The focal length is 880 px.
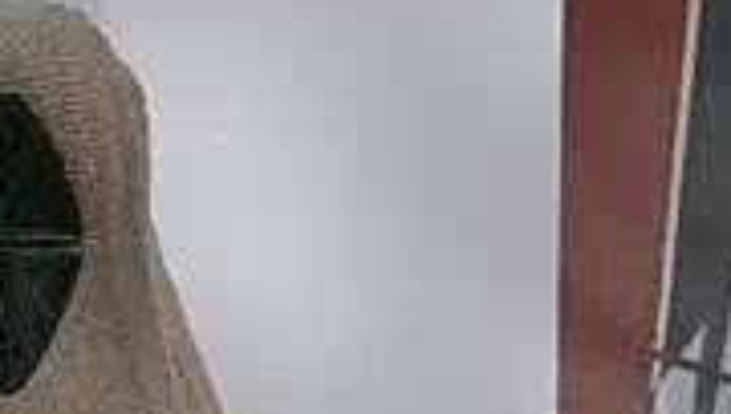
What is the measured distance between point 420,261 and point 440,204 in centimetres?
2.6

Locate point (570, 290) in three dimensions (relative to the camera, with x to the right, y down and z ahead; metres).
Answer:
(0.626, 0.256, 2.673)

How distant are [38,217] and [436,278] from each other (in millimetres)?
203

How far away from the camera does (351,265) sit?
1.123 ft

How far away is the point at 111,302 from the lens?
0.849ft

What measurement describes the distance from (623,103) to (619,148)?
0.478 feet

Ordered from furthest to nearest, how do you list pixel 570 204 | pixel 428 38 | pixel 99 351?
pixel 570 204
pixel 428 38
pixel 99 351

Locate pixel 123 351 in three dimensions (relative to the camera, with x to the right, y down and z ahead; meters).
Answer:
(-0.073, 0.044, 0.266)

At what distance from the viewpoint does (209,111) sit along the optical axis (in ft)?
0.88

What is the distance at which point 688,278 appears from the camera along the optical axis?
11.919 feet

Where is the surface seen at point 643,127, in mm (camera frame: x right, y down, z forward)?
(890, -251, 2816)

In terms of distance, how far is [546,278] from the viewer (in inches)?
18.87

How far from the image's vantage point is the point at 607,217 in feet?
9.07

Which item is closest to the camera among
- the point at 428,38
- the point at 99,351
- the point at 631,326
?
the point at 99,351

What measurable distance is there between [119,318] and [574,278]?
2.51 m

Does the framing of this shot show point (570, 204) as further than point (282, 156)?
Yes

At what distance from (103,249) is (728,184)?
12.703 feet

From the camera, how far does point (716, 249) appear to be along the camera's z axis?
3862 mm

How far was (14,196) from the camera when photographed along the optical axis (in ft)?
0.73

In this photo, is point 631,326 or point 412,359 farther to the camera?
point 631,326

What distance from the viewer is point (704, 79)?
315.6 cm

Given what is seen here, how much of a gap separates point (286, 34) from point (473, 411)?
24.9 centimetres
